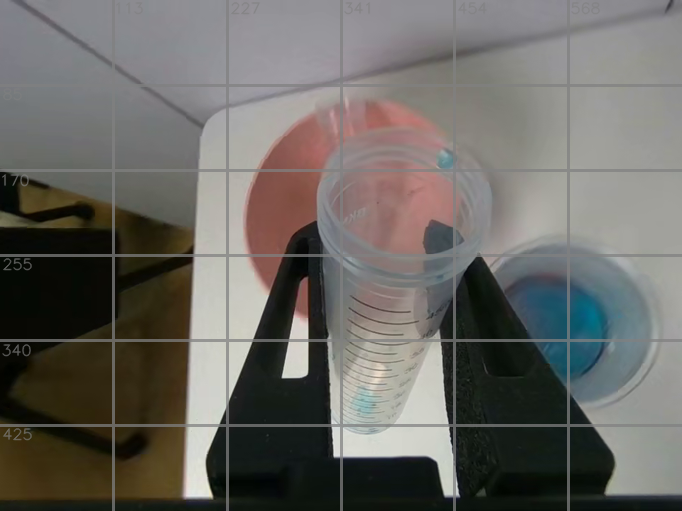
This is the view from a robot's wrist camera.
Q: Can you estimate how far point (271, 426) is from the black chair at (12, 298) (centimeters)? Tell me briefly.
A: A string stretched from the black chair at (12, 298) to point (271, 426) would measure 88.0 centimetres.
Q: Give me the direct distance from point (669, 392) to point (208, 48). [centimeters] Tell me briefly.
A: Point (669, 392) and point (208, 48) sit about 39.2 centimetres from each other.
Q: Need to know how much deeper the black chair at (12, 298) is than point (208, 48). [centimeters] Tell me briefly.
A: Compared with point (208, 48), the black chair at (12, 298) is farther from the lens by 42.0 centimetres.
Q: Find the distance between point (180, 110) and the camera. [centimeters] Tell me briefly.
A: Along the camera's viewing axis, point (180, 110) is 43.8 centimetres out.
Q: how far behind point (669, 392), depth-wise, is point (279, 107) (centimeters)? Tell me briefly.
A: Seen from the camera, point (279, 107) lies further off than point (669, 392) by about 13.5 centimetres.
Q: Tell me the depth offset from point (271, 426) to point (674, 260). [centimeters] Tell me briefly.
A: Taking point (271, 426) as the reference, point (674, 260) is farther away by 21.9 centimetres.
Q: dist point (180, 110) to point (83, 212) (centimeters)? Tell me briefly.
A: The Euclidean distance from point (180, 110) to point (83, 212) measures 132.6 centimetres.
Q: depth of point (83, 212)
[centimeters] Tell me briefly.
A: Point (83, 212) lies at roughly 155.0 centimetres from the camera.
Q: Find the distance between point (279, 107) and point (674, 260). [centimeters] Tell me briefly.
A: The distance separating point (279, 107) and point (674, 260) is roughly 32.7 centimetres.
